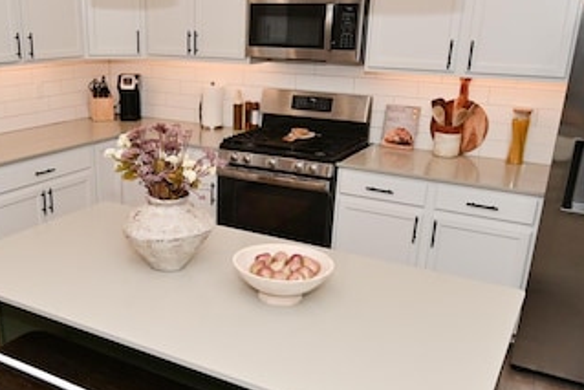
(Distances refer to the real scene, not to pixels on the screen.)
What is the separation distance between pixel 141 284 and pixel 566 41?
7.99 ft

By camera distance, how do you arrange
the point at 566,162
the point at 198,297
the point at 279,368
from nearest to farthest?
1. the point at 279,368
2. the point at 198,297
3. the point at 566,162

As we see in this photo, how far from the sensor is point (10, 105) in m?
4.06

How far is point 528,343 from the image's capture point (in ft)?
10.8

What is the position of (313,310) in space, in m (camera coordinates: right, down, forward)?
(0.06, 0.35, 1.88)

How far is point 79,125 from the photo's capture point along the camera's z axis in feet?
14.7

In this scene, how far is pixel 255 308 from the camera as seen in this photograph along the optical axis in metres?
1.87

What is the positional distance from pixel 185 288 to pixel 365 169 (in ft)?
5.72

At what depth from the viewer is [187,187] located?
2.06 m

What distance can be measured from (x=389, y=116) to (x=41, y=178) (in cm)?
218

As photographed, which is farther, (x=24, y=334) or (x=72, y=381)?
(x=24, y=334)

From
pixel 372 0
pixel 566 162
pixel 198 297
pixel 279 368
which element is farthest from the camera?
pixel 372 0

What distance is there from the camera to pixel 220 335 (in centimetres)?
169

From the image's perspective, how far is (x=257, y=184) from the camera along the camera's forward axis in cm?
373

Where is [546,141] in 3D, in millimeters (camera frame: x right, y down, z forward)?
(1371, -280, 3677)

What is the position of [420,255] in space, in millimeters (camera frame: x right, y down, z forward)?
(679, 335, 3502)

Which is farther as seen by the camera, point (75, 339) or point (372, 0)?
point (372, 0)

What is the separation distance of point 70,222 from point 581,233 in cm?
231

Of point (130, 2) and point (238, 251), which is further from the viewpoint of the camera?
point (130, 2)

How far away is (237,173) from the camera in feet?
12.4

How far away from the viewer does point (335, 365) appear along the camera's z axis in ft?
5.20

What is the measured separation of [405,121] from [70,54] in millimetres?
2211

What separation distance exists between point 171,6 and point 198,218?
8.36 ft
